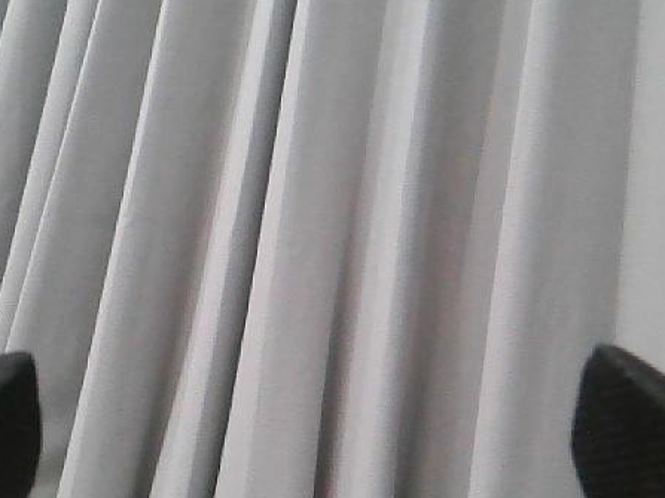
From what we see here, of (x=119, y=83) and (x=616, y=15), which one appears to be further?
(x=119, y=83)

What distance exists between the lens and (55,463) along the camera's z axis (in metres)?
0.800

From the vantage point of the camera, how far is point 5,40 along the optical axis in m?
0.837

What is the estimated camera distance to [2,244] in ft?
2.744

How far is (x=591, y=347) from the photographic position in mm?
636

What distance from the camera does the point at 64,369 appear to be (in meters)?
0.803

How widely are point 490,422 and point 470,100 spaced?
293 mm

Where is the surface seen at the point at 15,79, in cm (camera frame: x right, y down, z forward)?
(-36.8, -19.7, 83.4)

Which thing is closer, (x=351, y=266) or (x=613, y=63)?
(x=613, y=63)

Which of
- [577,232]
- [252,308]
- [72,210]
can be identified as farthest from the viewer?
[72,210]

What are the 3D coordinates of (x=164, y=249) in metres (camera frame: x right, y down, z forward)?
(-0.177, 0.000, 0.767)

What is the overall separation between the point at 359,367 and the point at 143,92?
39.6 cm

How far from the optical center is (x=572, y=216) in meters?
0.640

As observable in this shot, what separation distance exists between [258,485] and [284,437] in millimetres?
47

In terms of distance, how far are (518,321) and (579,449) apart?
52.0 centimetres

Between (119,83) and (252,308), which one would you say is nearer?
(252,308)

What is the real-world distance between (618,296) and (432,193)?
18.4 cm

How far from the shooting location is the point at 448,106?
26.98 inches

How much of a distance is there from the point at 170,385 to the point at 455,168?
14.67 inches

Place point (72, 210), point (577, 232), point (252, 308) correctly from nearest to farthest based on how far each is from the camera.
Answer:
point (577, 232) → point (252, 308) → point (72, 210)

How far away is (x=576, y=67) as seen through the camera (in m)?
0.644

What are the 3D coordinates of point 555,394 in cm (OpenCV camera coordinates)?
(18.8, 12.2, 62.9)

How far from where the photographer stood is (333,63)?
0.717 metres
